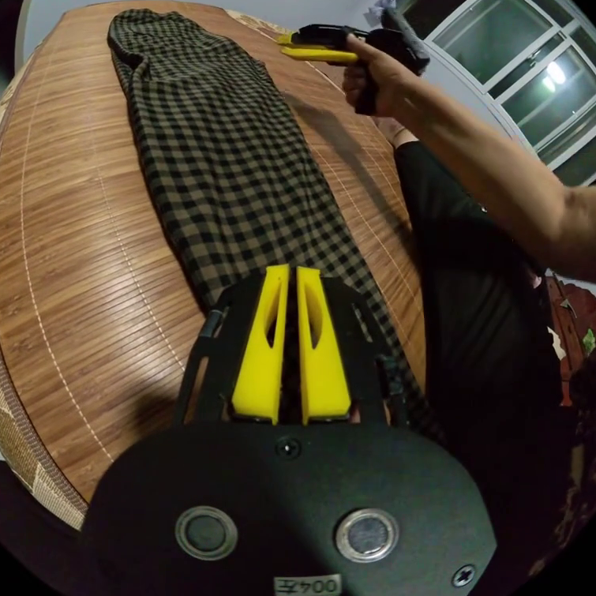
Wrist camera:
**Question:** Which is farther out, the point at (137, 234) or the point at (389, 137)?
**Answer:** the point at (389, 137)

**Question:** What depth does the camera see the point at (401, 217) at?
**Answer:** 36.4 centimetres

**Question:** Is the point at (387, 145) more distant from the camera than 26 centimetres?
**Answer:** yes

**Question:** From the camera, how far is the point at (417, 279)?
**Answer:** 32.1 centimetres

